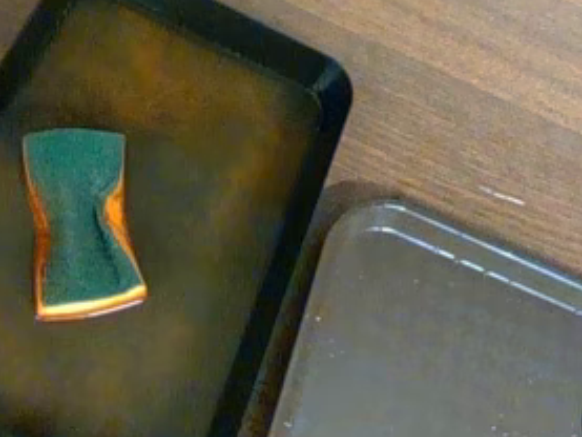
width of the sponge: 4.7 centimeters
real length of the sponge: 9.7 centimeters
range to the sponge: 34.5 centimeters
